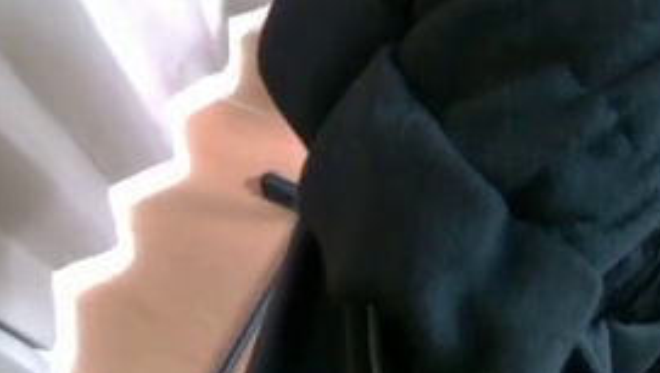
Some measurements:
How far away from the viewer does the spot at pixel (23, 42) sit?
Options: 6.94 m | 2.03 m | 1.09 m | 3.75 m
1.09 m
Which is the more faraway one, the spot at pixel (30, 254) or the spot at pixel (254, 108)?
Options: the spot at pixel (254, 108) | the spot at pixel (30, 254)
the spot at pixel (254, 108)
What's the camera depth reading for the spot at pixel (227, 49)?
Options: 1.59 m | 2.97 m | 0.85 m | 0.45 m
1.59 m
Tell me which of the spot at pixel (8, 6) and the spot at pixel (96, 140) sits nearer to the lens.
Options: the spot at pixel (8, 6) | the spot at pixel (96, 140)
the spot at pixel (8, 6)
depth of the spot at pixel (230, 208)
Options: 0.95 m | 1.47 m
1.47 m
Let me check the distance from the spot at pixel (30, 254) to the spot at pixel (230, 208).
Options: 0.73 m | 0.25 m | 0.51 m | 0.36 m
0.36 m
